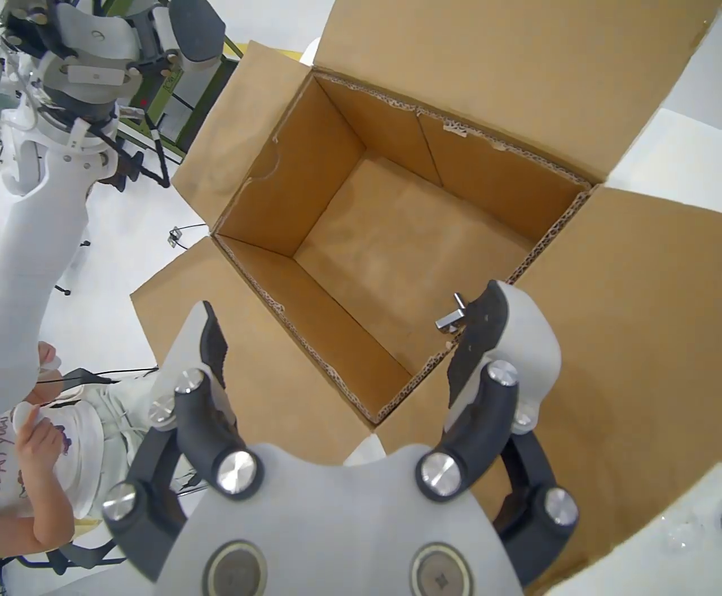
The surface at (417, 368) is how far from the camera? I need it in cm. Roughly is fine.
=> About 35 cm
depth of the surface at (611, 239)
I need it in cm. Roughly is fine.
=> About 14 cm
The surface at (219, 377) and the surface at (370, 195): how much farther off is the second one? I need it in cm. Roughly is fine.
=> About 32 cm
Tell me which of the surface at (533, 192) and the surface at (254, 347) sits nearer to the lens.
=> The surface at (533, 192)
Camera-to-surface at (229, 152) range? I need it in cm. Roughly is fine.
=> About 33 cm
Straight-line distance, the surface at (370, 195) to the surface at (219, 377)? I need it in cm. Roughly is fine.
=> About 37 cm
